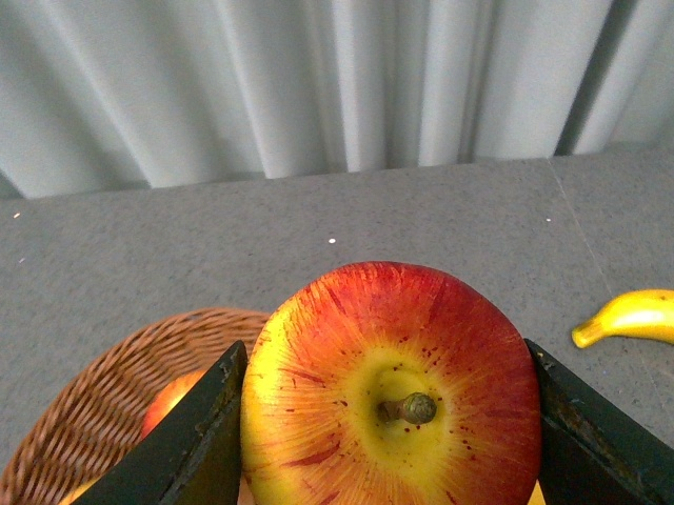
In camera coordinates, pixel [506, 64] has a depth of 16.9 inches.
In camera coordinates, pixel [626, 339] has a depth of 13.6 inches.
In camera coordinates, pixel [252, 456] has a depth of 3.1 inches.
In camera coordinates, pixel [589, 103] has a depth of 17.6 inches.
In camera coordinates, pixel [266, 412] has a depth of 3.1 inches.
In camera coordinates, pixel [408, 327] has a depth of 3.3 inches.
